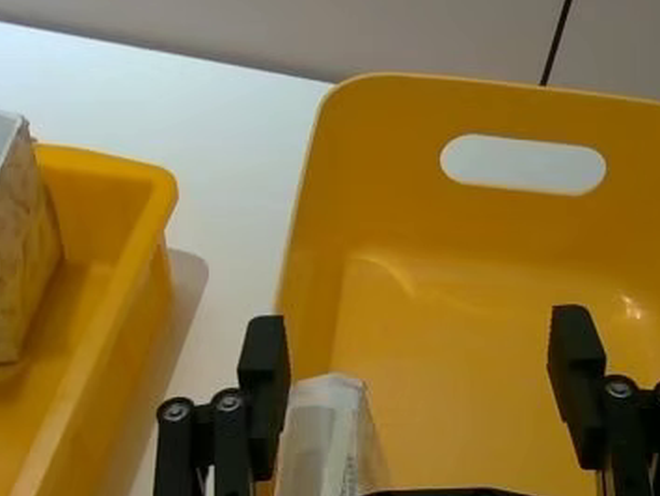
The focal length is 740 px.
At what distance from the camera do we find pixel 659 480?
13.5 centimetres

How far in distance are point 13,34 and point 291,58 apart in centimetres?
19.5

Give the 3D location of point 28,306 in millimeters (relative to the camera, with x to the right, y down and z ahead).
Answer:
(-138, 27, 351)

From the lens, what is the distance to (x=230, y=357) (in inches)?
14.46

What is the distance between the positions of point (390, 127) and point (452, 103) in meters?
0.031

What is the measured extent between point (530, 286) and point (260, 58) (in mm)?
260

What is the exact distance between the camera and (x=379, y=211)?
0.385 meters

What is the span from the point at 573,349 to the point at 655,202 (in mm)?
233

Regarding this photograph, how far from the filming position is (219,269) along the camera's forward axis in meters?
0.403

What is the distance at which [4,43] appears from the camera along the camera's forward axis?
1.710 feet

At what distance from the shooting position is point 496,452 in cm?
33.9

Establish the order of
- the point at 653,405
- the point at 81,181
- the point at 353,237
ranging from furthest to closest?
the point at 353,237 > the point at 81,181 > the point at 653,405

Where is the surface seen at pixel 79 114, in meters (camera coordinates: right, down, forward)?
(-0.159, -0.085, 0.478)

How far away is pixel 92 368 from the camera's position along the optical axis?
0.919ft

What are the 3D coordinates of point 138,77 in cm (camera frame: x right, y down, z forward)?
(-12.9, -11.6, 50.5)

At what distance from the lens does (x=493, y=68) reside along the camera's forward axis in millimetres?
492

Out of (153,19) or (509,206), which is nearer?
(509,206)

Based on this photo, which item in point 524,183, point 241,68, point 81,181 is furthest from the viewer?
point 241,68

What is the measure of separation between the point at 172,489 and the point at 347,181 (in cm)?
24.4

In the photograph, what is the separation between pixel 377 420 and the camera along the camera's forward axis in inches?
13.72

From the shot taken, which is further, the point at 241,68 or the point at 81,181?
the point at 241,68

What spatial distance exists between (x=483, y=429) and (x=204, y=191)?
0.212m

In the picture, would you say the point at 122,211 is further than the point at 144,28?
No
